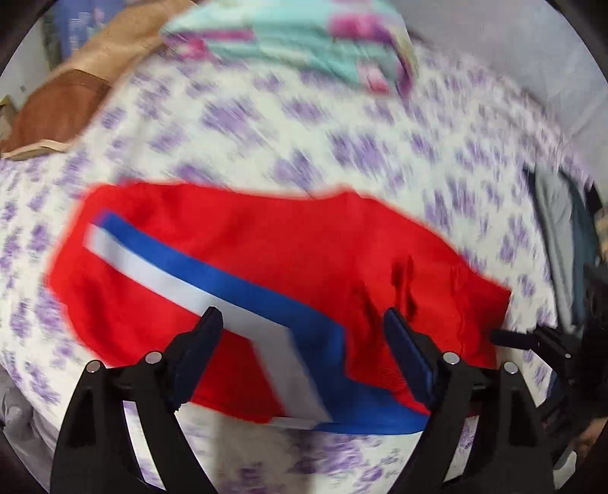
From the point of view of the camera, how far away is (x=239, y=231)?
17.1cm

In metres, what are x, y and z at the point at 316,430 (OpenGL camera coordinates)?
(0.010, -0.129, -0.131)

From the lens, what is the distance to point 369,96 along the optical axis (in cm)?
28.0

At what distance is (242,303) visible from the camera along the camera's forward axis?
0.499 ft

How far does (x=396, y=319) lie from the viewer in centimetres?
10.1

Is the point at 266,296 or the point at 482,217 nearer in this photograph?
the point at 266,296

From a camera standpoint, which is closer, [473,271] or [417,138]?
[473,271]

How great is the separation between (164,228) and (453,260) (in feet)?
0.834

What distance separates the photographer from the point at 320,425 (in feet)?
0.433

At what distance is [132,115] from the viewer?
0.203m

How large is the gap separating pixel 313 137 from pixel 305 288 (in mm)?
163

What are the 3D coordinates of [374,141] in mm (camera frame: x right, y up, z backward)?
(85, 127, -244)

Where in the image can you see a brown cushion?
[57,110]

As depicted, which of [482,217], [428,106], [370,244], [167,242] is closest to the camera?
[167,242]

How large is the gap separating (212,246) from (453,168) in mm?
321

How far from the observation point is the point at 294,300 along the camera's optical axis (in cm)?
16.2

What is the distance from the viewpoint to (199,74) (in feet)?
0.813

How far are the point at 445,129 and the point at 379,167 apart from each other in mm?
219
